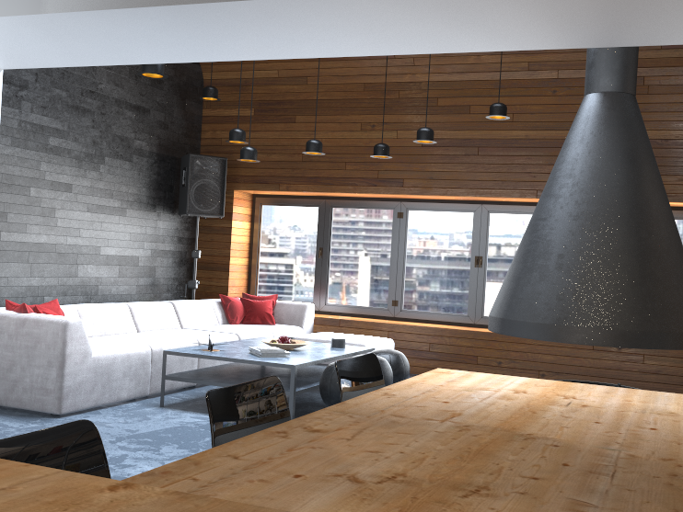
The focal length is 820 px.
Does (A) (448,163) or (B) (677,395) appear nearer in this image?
(B) (677,395)

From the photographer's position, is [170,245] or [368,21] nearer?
[368,21]

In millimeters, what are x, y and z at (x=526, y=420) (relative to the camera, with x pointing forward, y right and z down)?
(2570, 591, 525)

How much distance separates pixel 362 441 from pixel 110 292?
6.94 metres

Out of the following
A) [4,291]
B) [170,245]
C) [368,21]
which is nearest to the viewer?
[368,21]

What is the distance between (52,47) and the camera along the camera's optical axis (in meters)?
4.45

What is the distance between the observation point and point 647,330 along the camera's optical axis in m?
3.95

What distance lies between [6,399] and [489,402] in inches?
163

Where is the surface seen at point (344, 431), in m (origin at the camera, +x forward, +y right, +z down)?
(2.26, 0.01, 0.49)

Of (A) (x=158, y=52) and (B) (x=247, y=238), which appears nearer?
(A) (x=158, y=52)

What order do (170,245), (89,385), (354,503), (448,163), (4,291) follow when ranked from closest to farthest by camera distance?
(354,503) < (89,385) < (4,291) < (448,163) < (170,245)

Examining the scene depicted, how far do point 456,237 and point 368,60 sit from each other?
221cm

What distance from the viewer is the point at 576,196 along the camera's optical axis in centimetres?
428

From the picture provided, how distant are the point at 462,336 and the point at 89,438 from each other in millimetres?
7161

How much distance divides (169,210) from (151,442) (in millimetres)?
4807

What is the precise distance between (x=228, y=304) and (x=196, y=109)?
2.57 m

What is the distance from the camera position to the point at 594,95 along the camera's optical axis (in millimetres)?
4462

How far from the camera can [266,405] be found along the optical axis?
2485 mm

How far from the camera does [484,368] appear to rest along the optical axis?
28.1 feet

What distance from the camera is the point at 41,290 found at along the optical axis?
25.4ft

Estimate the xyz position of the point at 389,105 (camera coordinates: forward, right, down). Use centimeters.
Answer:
(907, 54, -168)

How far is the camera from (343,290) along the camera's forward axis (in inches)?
384

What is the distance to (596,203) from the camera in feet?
13.8
